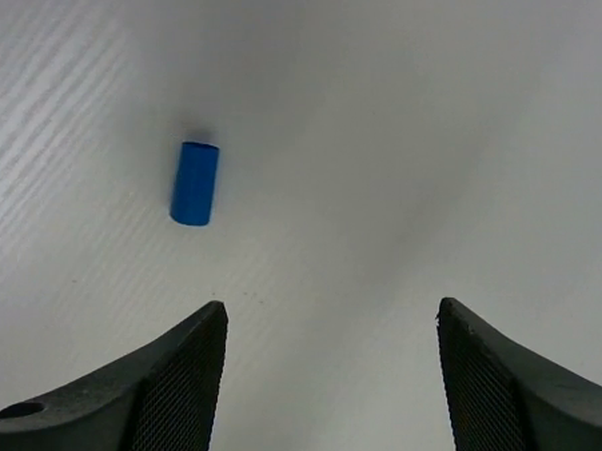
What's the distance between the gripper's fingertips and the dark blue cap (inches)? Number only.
3.5
